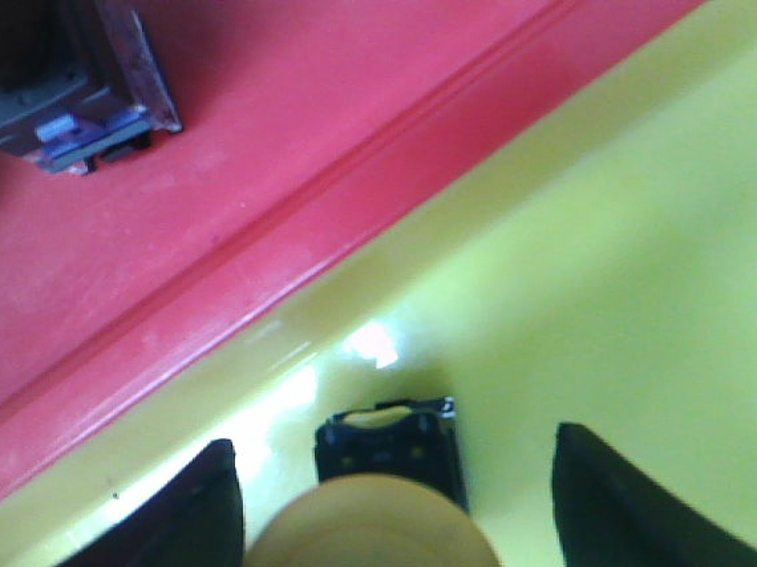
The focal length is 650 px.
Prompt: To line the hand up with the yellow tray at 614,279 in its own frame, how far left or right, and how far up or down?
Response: right: 5.0 centimetres and up: 2.1 centimetres

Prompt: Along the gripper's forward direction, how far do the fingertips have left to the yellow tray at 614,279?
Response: 5.2 centimetres

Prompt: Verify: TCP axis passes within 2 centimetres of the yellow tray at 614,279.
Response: no

